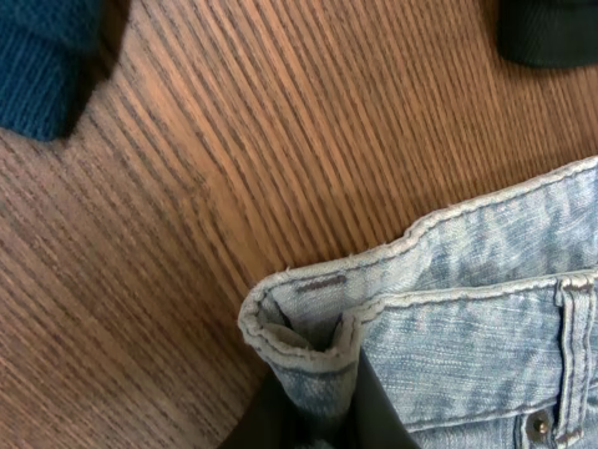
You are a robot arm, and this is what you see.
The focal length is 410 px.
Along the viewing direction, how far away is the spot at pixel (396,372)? 0.110 meters
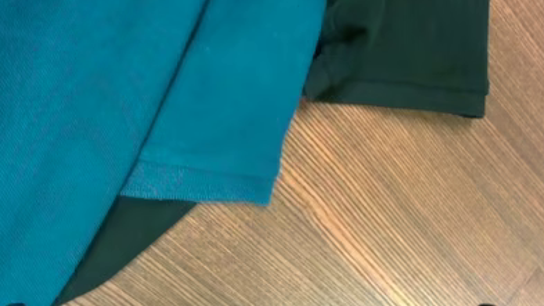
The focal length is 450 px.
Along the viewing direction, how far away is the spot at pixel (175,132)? 0.216 meters
